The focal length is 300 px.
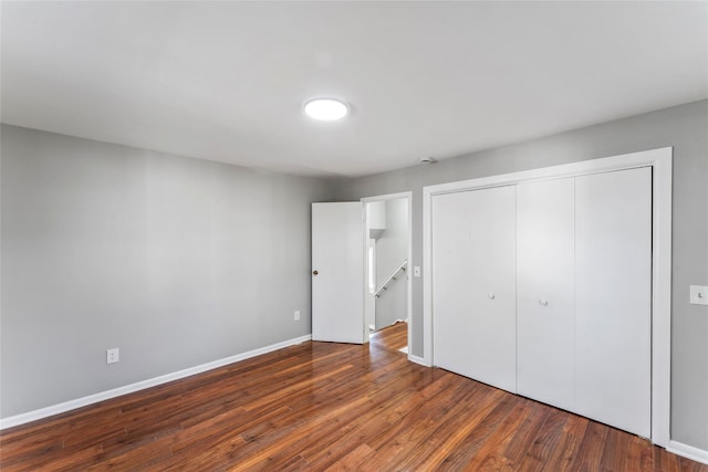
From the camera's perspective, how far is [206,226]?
10.6ft

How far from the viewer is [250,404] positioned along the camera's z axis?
253 centimetres

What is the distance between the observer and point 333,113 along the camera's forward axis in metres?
1.99

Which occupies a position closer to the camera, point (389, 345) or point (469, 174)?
point (469, 174)

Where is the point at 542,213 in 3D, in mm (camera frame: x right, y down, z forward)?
(1596, -187, 2518)

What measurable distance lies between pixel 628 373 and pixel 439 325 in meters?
1.52

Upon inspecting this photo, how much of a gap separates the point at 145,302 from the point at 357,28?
9.68ft

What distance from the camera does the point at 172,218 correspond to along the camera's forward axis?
2.99 m

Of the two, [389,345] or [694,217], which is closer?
[694,217]

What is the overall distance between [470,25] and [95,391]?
3.72m

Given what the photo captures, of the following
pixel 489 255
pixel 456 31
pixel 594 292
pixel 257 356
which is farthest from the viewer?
pixel 257 356

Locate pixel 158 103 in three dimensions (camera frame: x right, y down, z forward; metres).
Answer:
(-1.24, -0.84, 1.88)

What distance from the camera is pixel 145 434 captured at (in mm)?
2127

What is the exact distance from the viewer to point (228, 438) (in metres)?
2.09

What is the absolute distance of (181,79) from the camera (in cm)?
160

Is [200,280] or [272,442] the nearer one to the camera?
[272,442]

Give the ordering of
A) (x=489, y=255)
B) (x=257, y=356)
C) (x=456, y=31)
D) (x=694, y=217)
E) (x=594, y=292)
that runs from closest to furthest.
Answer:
(x=456, y=31)
(x=694, y=217)
(x=594, y=292)
(x=489, y=255)
(x=257, y=356)

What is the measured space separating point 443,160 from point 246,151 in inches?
80.0

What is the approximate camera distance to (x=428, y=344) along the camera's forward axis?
3293 mm

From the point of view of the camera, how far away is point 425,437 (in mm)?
2092

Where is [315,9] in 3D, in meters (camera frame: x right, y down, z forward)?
(-0.14, -0.86, 1.12)

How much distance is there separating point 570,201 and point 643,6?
4.98 feet

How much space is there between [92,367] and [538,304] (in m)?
3.85
